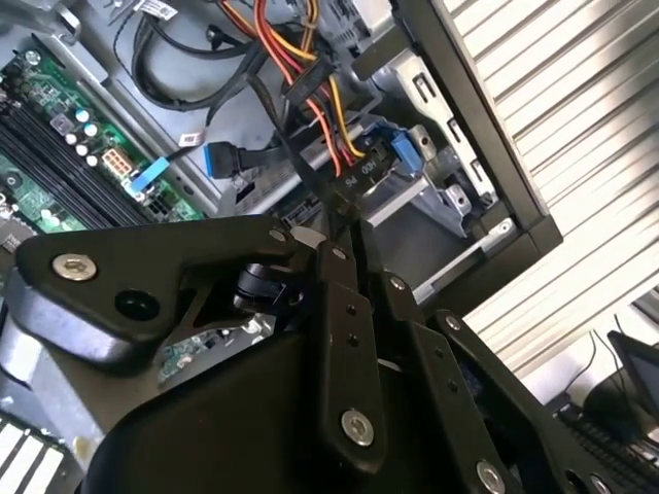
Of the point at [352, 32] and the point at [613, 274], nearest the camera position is the point at [352, 32].
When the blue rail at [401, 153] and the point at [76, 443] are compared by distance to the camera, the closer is the point at [76, 443].
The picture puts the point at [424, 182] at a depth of 20.0 cm.
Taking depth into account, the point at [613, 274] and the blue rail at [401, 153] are 40.1 cm apart.
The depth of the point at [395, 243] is 28.5 cm.
